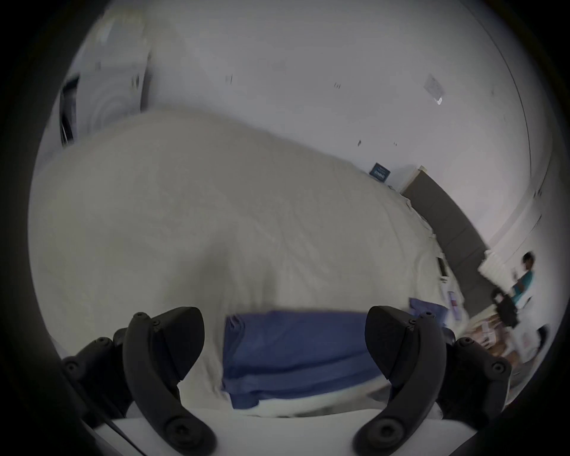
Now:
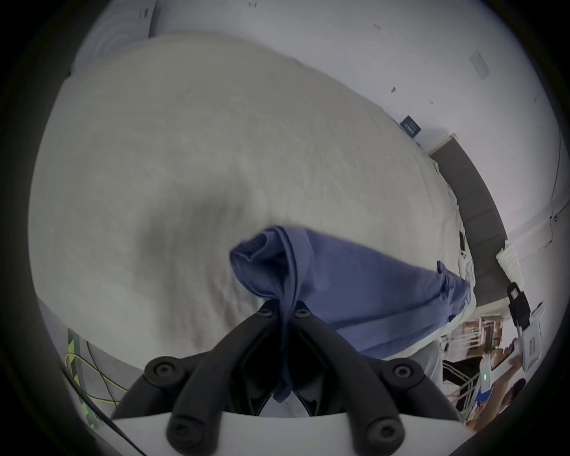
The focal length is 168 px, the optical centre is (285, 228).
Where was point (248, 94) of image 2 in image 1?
[230, 192]
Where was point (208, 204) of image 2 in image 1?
[214, 299]
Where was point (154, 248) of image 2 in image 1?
hidden
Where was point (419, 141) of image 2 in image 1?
[390, 183]
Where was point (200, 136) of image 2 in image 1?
[199, 243]
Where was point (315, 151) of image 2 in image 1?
[285, 241]
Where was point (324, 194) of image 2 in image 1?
[294, 277]
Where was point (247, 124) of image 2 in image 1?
[232, 227]
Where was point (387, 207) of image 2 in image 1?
[351, 270]
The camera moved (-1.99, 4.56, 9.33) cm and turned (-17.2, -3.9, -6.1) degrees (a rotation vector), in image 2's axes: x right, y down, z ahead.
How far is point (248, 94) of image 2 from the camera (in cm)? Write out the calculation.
In image 1: (230, 192)
Lens distortion: too large to triangulate
Estimated depth: about 24.0 cm
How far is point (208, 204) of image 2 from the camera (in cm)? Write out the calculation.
In image 1: (214, 299)
Lens distortion: too large to triangulate
Estimated depth: about 14.8 cm
